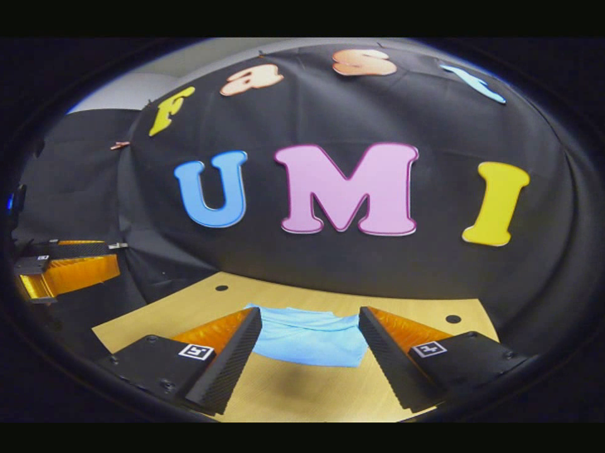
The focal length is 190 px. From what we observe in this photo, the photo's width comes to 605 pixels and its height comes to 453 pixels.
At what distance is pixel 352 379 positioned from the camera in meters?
0.287

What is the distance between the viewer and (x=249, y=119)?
409mm

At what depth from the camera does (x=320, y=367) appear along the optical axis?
13.41 inches

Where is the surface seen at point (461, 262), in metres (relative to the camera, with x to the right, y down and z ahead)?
(0.532, 0.119, 0.447)

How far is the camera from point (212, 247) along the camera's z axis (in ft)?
2.280

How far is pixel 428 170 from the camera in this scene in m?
0.363

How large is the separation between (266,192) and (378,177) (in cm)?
29.8

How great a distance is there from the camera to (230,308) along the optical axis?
1.961 ft

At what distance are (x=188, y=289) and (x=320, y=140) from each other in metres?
0.830

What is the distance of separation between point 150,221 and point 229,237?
44.4 cm

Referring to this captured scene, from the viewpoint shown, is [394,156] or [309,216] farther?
[309,216]

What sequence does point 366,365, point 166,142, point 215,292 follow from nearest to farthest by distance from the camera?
point 366,365
point 166,142
point 215,292

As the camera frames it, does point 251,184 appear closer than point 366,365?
No

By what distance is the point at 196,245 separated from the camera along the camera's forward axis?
0.716 m

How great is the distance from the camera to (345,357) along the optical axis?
0.372 metres

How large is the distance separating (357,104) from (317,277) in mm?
611

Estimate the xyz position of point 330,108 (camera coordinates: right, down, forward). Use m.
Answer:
(0.061, -0.313, 0.349)
